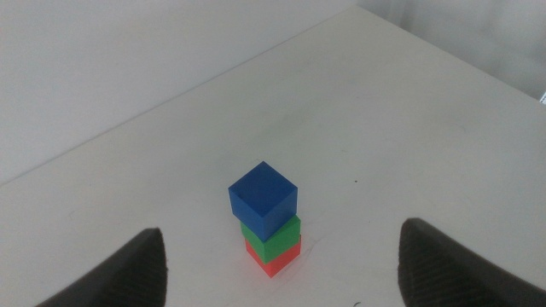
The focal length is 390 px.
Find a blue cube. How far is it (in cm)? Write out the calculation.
Position in the image: (262, 192)
Endpoints: (242, 177), (286, 222)
Apparent size = sqrt((286 - 242)^2 + (222 - 177)^2) = 63 px
Real size ≈ 6.7 cm
Distance = focal length * real size / apparent size = 390 * 6.7 / 63 = 41.5 cm
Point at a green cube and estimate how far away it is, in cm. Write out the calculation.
Position in the image: (283, 240)
Endpoints: (250, 243), (299, 237)
Apparent size = sqrt((299 - 250)^2 + (243 - 237)^2) = 49 px
Real size ≈ 5.7 cm
Distance = focal length * real size / apparent size = 390 * 5.7 / 49 = 45.4 cm
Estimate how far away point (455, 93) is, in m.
0.680
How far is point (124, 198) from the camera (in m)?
0.578
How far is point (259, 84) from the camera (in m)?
0.731
